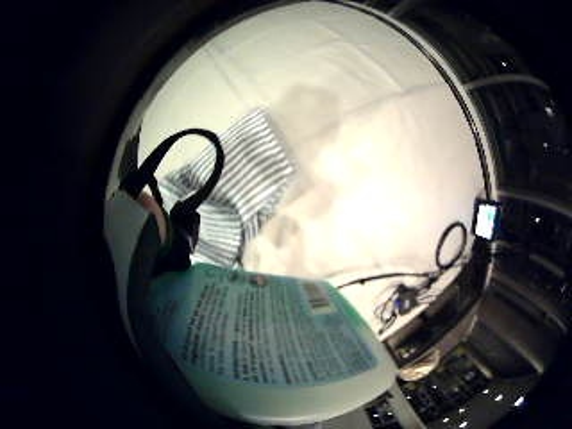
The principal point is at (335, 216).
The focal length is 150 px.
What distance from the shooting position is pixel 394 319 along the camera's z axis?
14.13 inches

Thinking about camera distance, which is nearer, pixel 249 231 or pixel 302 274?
pixel 249 231

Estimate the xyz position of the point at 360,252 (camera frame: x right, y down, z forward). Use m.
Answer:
(0.048, 0.071, 0.275)

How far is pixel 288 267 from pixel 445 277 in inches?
20.47

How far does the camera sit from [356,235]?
0.264m

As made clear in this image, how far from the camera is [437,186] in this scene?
28.3 centimetres

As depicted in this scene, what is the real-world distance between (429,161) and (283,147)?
29.4 centimetres

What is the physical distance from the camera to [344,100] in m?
0.202

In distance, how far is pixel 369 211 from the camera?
25.9 cm

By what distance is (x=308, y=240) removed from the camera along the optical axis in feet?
0.810

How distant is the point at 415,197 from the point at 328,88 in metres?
0.270

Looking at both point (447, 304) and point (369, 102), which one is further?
point (447, 304)

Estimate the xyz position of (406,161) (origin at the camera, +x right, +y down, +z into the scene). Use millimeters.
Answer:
(139, -106, 252)

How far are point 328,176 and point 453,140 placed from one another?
13.72 inches

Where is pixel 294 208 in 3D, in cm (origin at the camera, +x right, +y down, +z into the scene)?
(-6.6, -1.3, 23.0)

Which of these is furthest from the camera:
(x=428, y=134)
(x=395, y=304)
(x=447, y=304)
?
(x=447, y=304)

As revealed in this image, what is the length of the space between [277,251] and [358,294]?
0.203 metres

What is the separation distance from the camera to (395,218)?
0.276 meters

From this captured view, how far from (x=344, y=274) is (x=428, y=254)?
231 mm

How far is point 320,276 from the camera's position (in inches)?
10.58

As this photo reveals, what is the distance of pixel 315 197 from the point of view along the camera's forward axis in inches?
9.16

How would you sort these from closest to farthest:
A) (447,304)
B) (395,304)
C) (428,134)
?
(428,134) → (395,304) → (447,304)

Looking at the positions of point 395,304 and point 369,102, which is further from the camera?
point 395,304
